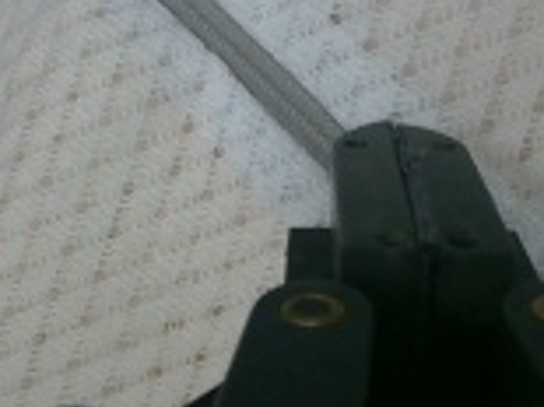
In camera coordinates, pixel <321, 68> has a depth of 4.4 inches.
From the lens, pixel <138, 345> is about 4.2 inches away.
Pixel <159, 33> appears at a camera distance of 4.9 inches.
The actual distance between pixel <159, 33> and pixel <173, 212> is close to 1.2 inches.
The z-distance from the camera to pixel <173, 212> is 4.4 inches.
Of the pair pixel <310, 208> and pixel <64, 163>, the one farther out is pixel <64, 163>.
